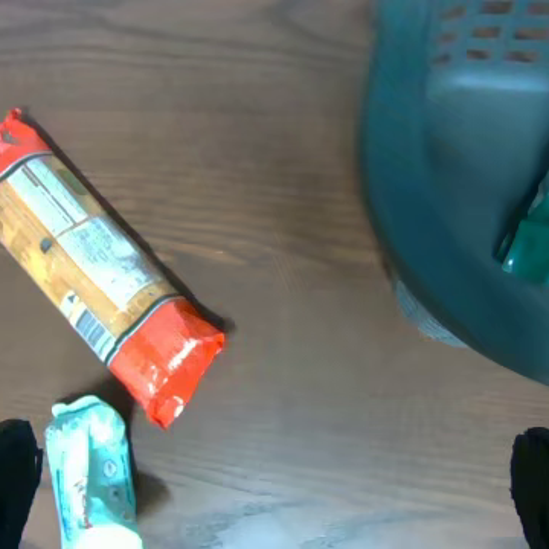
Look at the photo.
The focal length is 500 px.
Tell me the distance from the camera to the red-ended packet at column 147, row 334. Round it.
~37 centimeters
Fingertips to the teal pack at column 86, row 444, what's the distance? Round it.
~30 centimeters
You're trying to reach the red-ended packet at column 147, row 334. Move left or right?
left
